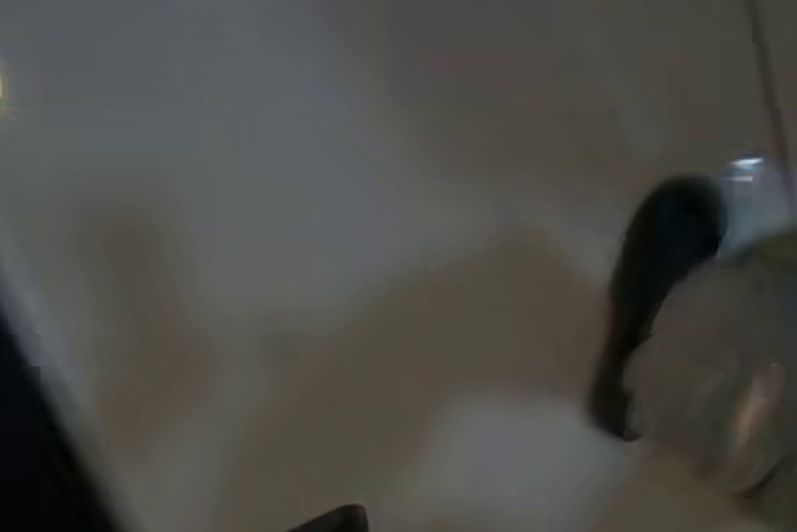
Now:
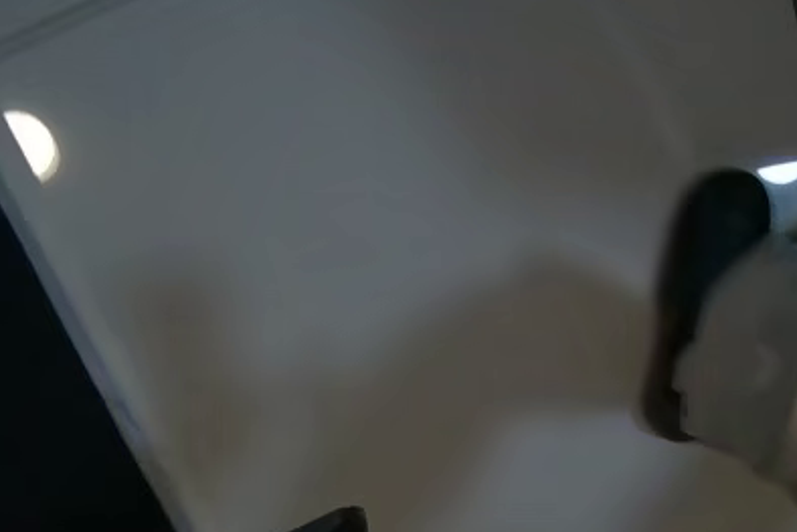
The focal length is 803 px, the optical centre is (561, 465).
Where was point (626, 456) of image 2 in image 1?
[571, 456]
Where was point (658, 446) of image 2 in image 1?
[603, 442]
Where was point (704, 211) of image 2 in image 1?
[662, 218]
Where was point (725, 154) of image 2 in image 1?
[685, 163]
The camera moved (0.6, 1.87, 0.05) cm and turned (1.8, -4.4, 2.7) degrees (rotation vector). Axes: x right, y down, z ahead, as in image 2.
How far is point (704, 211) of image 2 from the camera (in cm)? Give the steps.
In image 1: (662, 218)
Lens distortion: small
With the camera's turn undone = (662, 218) rotated by (-1.8, 4.4, -2.7) degrees = (713, 237)
Disparity in y = 237 - 211 = 26 px
Pixels from centre = 237 - 465 = -228 px
Depth = (focal length * move down - pixels from centre * move ahead) / disparity = (803 * 1.87 - (-228) * 0.05) / 26 = (1501.61 - (-11.4)) / 26 = 1513.01 / 26 = 58.2 cm
